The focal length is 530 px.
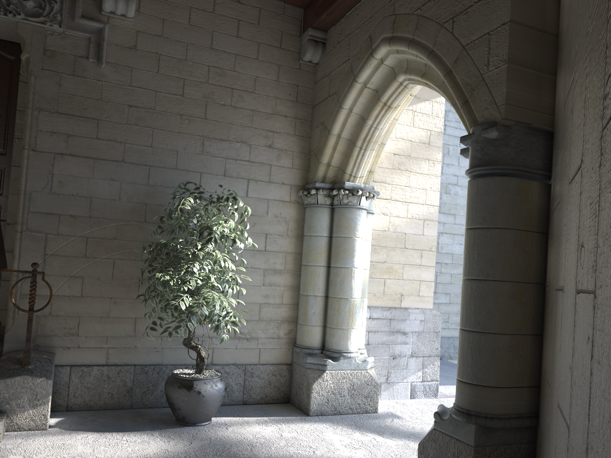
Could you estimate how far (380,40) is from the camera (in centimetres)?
339

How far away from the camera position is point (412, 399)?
459 cm

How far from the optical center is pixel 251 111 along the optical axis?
4.08 meters

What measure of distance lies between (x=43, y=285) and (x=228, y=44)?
86.2 inches

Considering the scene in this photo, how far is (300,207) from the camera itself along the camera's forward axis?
167 inches

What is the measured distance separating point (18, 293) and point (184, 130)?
1.57 meters

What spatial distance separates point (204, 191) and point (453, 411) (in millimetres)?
2394

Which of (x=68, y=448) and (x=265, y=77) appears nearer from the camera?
(x=68, y=448)

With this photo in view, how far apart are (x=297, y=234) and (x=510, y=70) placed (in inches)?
87.5

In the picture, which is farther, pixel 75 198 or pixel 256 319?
pixel 256 319

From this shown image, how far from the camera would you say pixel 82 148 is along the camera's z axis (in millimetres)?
3590

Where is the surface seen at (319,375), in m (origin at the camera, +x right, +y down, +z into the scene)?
(0.10, 0.89, 3.86)

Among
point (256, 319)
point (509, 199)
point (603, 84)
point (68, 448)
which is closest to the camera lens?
point (603, 84)

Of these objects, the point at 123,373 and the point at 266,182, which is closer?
the point at 123,373

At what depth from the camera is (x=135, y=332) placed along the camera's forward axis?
372 cm

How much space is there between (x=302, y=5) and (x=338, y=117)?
107 cm

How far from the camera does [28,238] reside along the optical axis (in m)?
3.45

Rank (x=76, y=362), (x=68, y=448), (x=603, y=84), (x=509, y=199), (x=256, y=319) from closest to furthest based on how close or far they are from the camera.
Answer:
(x=603, y=84) < (x=509, y=199) < (x=68, y=448) < (x=76, y=362) < (x=256, y=319)

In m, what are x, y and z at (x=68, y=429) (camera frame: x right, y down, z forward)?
(-1.42, 1.05, 3.16)

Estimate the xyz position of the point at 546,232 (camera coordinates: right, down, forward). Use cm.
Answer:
(110, -10, 242)

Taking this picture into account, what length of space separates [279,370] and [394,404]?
3.37 ft

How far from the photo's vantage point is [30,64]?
3.47 metres

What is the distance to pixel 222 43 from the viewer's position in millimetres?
3990
